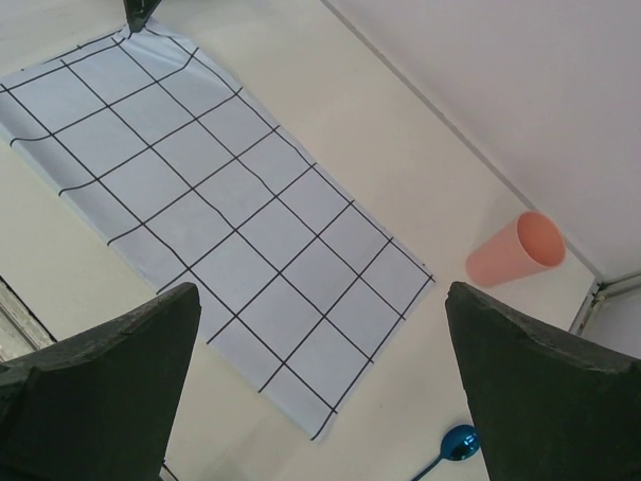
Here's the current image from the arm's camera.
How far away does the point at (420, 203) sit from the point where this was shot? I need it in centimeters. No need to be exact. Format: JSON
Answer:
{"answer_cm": 69}
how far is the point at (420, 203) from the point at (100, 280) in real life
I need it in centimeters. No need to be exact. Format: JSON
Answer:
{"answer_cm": 48}
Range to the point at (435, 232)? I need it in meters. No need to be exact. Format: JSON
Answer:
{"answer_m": 0.67}
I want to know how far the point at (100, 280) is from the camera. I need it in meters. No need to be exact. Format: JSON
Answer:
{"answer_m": 0.48}
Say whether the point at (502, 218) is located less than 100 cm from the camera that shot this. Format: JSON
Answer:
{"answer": true}
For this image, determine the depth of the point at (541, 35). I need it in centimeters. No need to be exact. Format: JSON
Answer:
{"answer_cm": 62}
